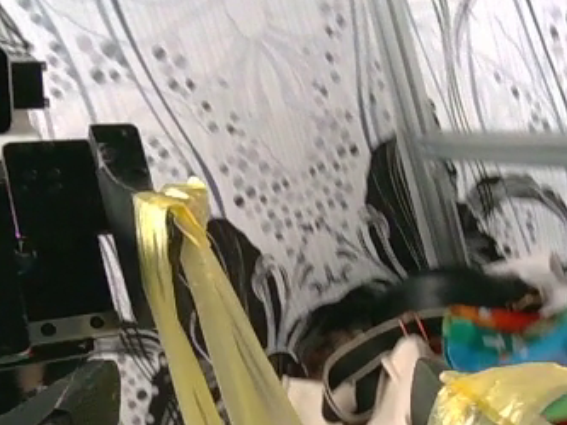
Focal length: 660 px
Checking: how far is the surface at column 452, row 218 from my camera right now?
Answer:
982 mm
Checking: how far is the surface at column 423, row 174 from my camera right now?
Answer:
982 mm
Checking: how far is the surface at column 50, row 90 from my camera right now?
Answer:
752 mm
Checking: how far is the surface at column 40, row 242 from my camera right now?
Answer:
248 mm
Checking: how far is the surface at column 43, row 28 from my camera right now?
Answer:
743 mm
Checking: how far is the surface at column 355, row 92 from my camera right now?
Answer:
931 mm
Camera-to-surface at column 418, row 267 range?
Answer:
1030 mm
